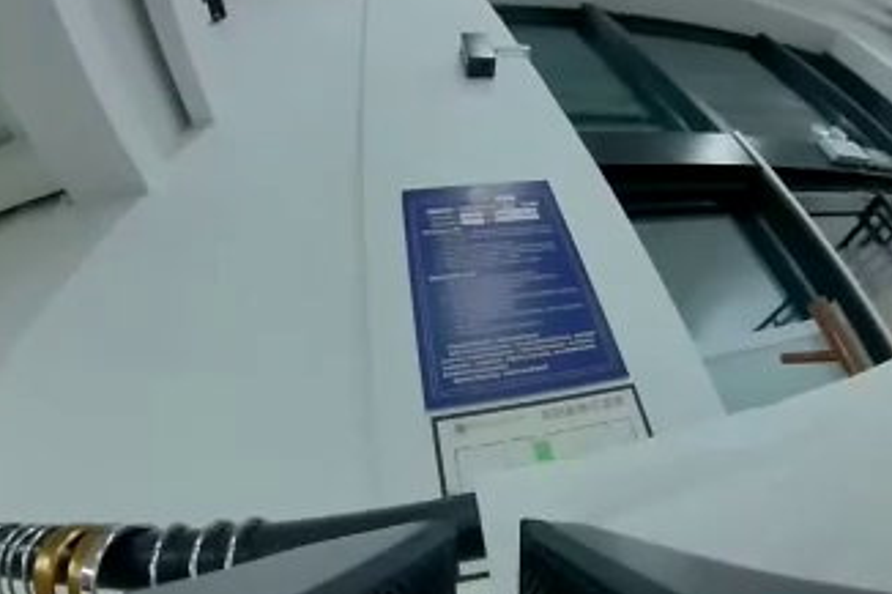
> Tell me how wide the blue notice at column 507, row 316 is.
~28.5 centimeters
> Please tell me the depth of the blue notice at column 507, row 316 as seen from the camera.
~63.5 centimeters
